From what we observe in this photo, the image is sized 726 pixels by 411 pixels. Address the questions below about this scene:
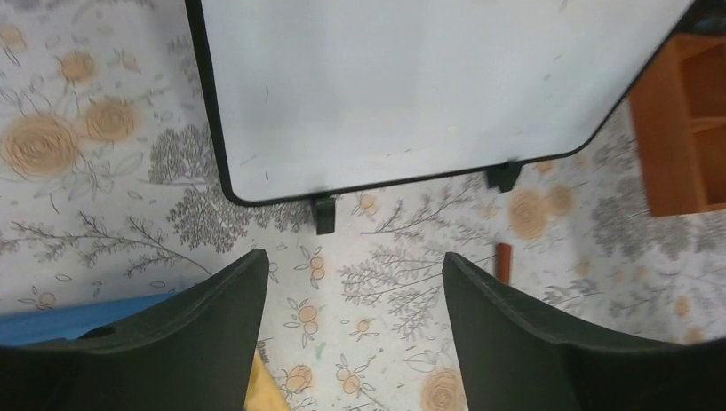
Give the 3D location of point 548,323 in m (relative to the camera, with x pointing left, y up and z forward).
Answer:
(-0.039, -0.025, 0.079)

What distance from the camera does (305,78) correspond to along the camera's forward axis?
185mm

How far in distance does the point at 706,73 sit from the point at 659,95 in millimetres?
92

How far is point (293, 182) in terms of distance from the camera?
0.777 feet

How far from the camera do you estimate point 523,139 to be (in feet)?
0.94

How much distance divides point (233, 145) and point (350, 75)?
0.233 ft

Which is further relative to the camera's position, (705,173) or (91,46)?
(705,173)

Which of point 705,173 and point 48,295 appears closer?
point 48,295

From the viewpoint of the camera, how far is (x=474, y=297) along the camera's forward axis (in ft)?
0.36

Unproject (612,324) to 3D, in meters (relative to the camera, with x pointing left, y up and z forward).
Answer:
(-0.239, -0.114, 0.361)

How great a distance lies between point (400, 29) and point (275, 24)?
2.32 inches

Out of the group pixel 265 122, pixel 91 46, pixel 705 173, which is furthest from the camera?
pixel 705 173

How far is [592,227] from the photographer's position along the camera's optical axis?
0.37 m

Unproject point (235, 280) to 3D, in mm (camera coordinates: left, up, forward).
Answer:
(37, -22, 110)

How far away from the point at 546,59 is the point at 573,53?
2.0 cm

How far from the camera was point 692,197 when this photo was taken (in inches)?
14.00

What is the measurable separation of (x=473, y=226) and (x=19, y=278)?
1.025 ft

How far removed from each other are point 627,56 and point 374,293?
0.785ft

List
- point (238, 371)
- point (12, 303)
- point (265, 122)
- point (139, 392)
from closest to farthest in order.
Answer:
point (139, 392), point (238, 371), point (265, 122), point (12, 303)

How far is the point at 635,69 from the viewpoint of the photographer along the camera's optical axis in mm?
269

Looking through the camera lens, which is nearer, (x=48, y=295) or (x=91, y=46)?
(x=48, y=295)

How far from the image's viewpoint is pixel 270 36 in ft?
0.54

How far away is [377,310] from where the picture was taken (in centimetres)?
28.6
